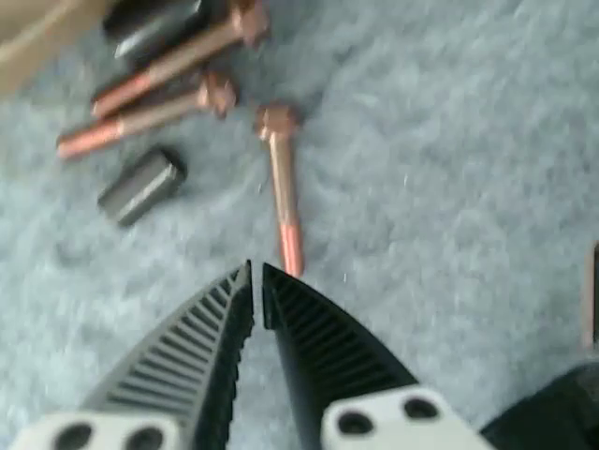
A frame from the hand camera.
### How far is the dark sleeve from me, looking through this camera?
About 0.172 metres.

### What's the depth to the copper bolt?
About 0.171 metres.

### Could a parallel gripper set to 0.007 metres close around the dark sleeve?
No.

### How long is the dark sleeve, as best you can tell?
About 0.040 metres.

